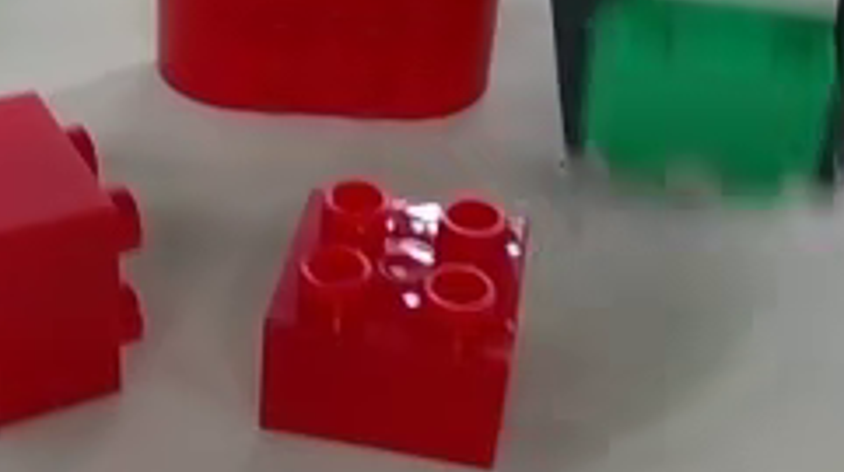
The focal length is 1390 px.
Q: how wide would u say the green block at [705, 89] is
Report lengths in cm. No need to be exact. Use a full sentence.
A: A grasp on the green block at [705, 89] requires a jaw opening of about 3 cm.
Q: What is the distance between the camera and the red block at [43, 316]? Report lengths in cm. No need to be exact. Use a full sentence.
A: Relative to the camera, the red block at [43, 316] sits at a depth of 18 cm.
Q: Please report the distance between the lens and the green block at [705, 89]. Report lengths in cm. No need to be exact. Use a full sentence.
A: The green block at [705, 89] lies at roughly 20 cm from the camera.
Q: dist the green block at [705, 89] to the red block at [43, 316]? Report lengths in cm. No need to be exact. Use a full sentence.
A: The distance from the green block at [705, 89] to the red block at [43, 316] is 10 cm.
